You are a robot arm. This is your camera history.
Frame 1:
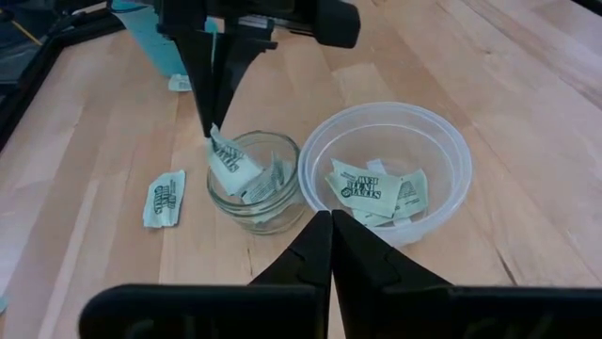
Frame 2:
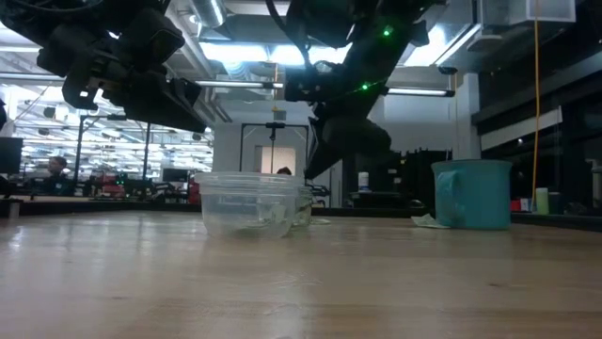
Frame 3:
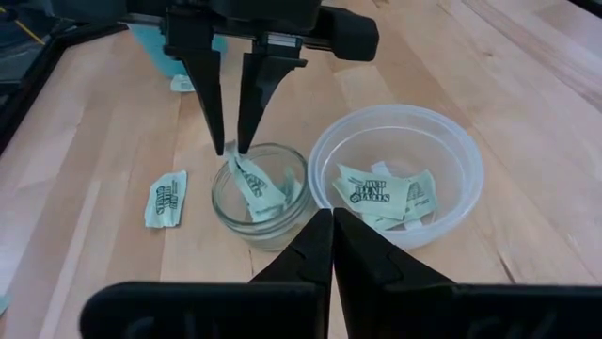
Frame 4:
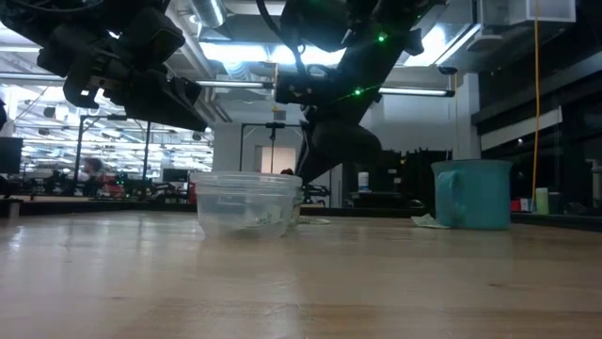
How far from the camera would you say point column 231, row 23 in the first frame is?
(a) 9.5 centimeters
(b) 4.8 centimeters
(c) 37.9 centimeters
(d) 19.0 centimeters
d
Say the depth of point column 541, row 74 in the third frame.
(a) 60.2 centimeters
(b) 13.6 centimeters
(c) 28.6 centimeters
c
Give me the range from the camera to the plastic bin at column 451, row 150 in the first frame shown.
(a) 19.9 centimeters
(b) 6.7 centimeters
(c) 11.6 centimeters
a
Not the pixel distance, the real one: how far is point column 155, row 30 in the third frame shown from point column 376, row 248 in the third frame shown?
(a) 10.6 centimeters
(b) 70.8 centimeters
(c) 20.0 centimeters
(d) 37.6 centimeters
d
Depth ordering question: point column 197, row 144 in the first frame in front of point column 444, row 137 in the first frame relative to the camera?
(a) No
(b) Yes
a
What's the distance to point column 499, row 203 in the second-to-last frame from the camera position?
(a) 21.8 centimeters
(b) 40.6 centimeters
a
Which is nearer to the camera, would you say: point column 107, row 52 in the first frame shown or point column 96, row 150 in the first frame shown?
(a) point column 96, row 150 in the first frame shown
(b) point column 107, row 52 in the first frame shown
a
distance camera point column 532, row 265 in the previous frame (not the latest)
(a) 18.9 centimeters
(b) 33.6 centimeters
a
